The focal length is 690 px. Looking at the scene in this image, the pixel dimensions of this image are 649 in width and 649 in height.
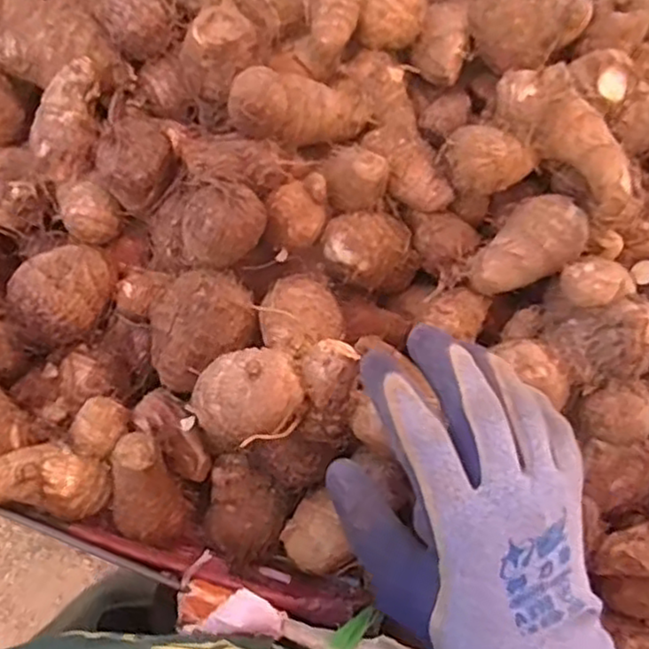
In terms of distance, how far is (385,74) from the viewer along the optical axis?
43.9 centimetres

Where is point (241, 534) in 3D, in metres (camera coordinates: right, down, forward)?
(-0.048, 0.121, 0.399)

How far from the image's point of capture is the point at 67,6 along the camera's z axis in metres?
0.41

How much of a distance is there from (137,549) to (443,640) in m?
0.18

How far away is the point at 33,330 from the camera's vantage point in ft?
1.26

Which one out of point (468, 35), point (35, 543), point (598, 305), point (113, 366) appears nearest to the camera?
point (598, 305)

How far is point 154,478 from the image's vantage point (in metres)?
0.38

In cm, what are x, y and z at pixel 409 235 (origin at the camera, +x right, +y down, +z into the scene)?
(5.3, -5.6, 43.4)

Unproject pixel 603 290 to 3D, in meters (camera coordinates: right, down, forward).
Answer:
(0.146, -0.018, 0.361)

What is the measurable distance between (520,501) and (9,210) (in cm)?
34.4

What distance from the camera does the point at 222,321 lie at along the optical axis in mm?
376

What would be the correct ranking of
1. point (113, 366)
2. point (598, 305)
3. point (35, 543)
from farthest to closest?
point (35, 543)
point (113, 366)
point (598, 305)

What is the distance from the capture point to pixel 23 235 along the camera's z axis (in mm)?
439

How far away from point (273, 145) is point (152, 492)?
21.0cm

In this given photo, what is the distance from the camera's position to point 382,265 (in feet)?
1.36

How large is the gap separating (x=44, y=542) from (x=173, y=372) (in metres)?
1.08

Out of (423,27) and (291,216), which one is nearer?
(291,216)

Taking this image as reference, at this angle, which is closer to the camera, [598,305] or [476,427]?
[476,427]

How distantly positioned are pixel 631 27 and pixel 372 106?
0.665 ft

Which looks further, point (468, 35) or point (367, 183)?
point (468, 35)

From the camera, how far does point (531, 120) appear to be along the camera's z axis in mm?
389

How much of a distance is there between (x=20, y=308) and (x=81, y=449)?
0.09 metres

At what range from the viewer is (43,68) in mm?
407
